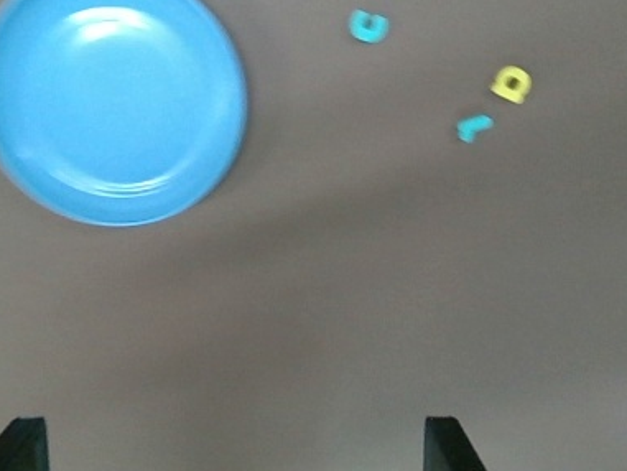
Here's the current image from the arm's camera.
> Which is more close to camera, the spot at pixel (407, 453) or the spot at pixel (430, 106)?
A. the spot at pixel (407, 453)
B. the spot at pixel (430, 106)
B. the spot at pixel (430, 106)
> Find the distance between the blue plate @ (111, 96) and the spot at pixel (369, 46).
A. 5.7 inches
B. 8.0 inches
B. 8.0 inches
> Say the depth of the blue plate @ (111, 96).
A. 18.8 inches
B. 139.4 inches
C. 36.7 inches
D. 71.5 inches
A. 18.8 inches
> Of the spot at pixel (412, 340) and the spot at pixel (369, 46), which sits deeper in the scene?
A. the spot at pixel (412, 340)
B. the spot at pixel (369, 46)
A. the spot at pixel (412, 340)
